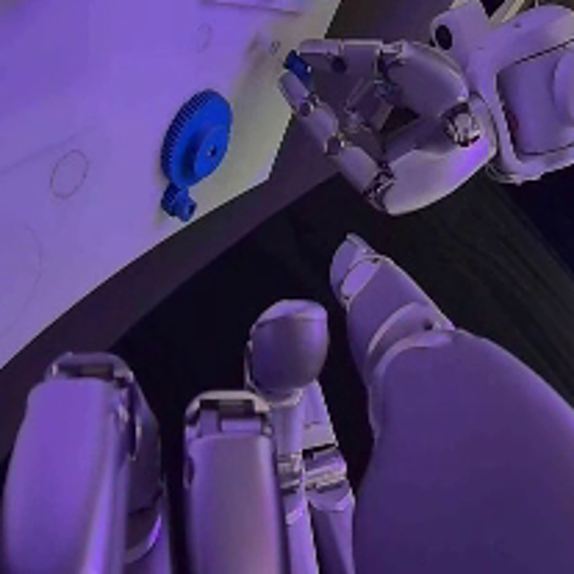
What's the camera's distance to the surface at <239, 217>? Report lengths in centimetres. approx. 45.9 cm
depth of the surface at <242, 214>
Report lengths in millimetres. approx. 463 mm
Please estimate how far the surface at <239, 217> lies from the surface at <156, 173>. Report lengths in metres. approx. 0.198 m
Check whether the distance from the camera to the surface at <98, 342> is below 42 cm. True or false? true
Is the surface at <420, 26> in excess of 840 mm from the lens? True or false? false
